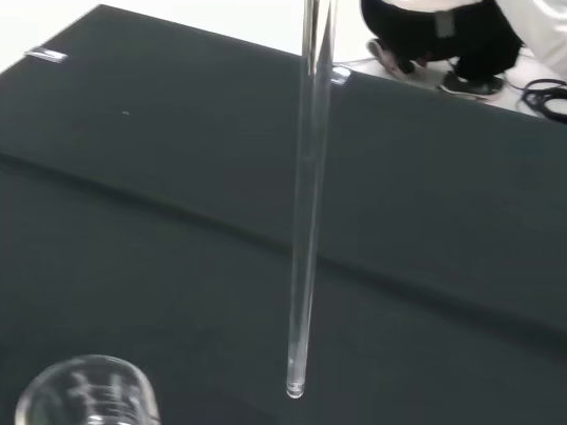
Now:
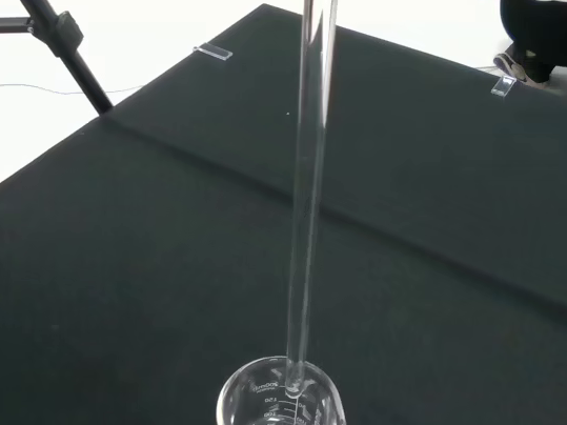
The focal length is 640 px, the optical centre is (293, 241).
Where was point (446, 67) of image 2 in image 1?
[287, 60]
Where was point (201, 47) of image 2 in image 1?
[32, 51]
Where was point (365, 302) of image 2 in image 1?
[205, 294]
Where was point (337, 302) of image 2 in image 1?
[176, 298]
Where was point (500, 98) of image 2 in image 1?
[339, 87]
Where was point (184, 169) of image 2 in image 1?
[14, 178]
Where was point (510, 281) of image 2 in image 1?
[346, 260]
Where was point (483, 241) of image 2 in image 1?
[321, 224]
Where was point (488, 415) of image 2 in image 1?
[323, 388]
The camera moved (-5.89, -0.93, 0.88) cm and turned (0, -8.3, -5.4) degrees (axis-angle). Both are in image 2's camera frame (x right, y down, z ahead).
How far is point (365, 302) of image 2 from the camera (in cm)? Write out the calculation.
Match in image 1: (205, 294)
Lens distortion: small
With the camera's turn undone = (205, 294) rotated by (0, 8.3, 5.4) degrees = (294, 289)
Disparity in x = 294 − 365 = -71 px
Pixels from centre = 294 − 293 = 1 px
Depth = (focal length × move right − pixels from centre × move ahead) / disparity = (640 × (-5.89) − 1 × 0.88) / (-71) = (-3769.6 − 0.88) / (-71) = -3770.48 / (-71) = 53.1 cm
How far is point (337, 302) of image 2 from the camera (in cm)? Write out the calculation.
Match in image 1: (176, 298)
Lens distortion: small
With the camera's turn undone = (176, 298) rotated by (0, 8.3, 5.4) degrees = (265, 290)
Disparity in x = 265 − 337 = -72 px
Pixels from centre = 265 − 293 = -28 px
Depth = (focal length × move right − pixels from centre × move ahead) / disparity = (640 × (-5.89) − (-28) × 0.88) / (-72) = (-3769.6 − (-24.64)) / (-72) = -3744.96 / (-72) = 52.0 cm
